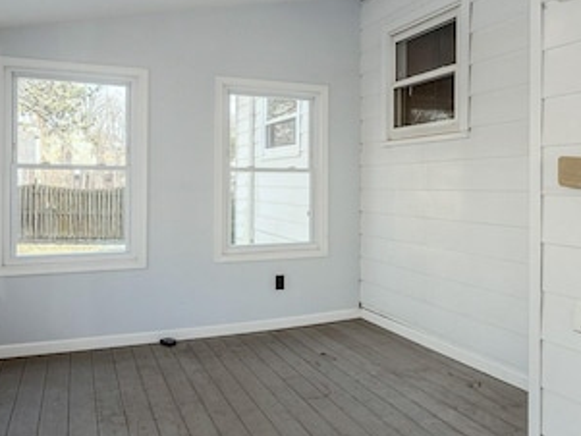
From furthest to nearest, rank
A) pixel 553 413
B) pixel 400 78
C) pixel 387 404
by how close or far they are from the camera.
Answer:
pixel 400 78
pixel 387 404
pixel 553 413

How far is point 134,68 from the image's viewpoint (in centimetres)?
387

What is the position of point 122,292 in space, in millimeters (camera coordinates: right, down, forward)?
(-1270, 550, 3982)

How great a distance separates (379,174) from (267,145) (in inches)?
39.3

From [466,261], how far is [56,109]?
3117mm

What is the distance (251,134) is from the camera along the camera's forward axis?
444cm

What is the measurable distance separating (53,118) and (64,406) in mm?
2020

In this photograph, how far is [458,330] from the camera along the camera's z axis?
3.67 meters

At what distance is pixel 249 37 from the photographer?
4.25 m

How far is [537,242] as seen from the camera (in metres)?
2.26

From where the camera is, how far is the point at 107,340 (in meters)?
3.94

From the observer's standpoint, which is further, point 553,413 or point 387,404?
point 387,404

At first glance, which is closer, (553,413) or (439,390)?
(553,413)

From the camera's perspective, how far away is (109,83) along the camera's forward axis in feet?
12.8

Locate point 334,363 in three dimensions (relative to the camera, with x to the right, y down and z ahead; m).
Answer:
(0.30, 0.98, 3.63)

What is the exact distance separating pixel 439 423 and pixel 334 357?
1084 millimetres

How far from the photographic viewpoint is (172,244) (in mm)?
4114

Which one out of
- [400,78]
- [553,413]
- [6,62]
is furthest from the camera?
[400,78]

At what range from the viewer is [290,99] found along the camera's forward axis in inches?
178

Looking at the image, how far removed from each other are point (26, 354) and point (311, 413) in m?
2.16

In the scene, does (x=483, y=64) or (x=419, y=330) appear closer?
(x=483, y=64)

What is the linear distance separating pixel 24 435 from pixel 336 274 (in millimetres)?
2756

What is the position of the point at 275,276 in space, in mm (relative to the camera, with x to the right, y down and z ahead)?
(-133, 486, 4468)
